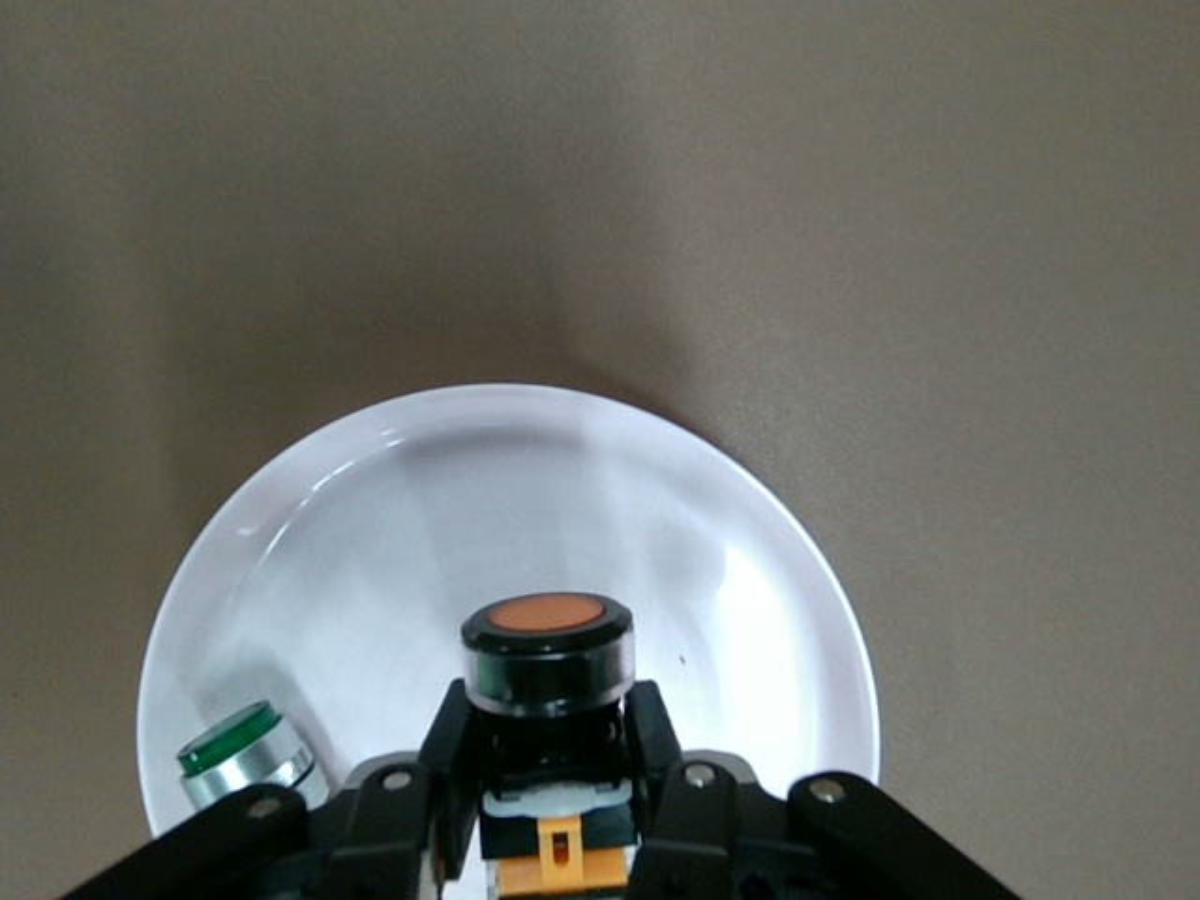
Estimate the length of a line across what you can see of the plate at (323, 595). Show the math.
Physical size: about 16.6 cm
Edge pixels: (155, 619), (833, 576)
Size in pixels = sqrt((833 - 155)^2 + (619 - 576)^2) = 679 px
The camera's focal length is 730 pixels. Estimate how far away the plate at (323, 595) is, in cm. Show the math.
Distance = focal length * physical size / size in pixels = 730 * 16.6 / 679 = 17.8 cm
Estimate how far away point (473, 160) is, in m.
0.183
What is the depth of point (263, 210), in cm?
18.4
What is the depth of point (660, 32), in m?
0.180
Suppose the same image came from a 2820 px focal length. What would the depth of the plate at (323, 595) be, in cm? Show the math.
Distance = focal length * physical size / size in pixels = 2820 * 16.6 / 679 = 68.9 cm
